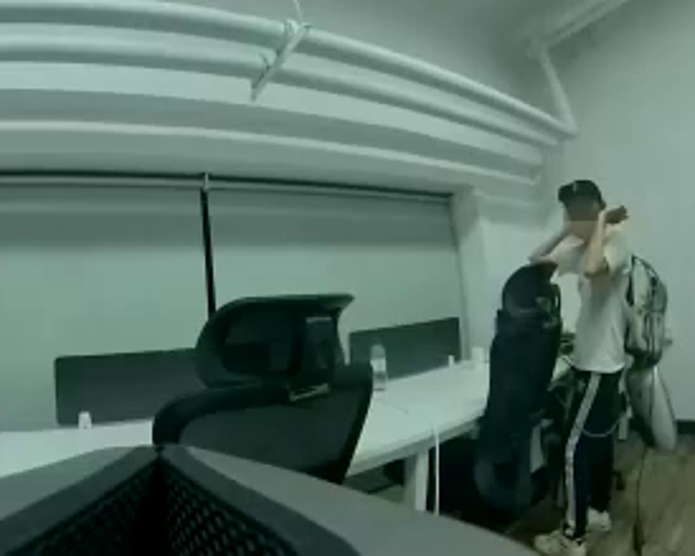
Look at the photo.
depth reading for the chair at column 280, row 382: 2.1 ft.
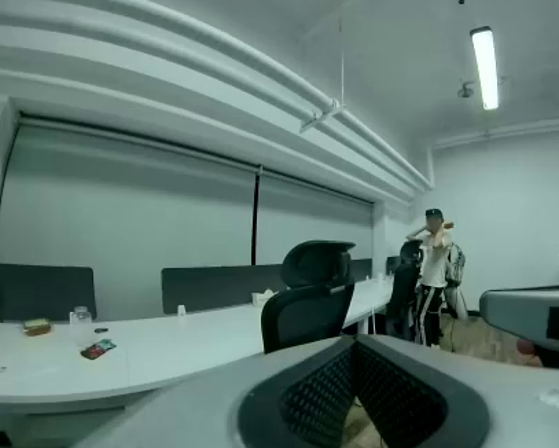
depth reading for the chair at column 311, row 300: 2.1 ft.
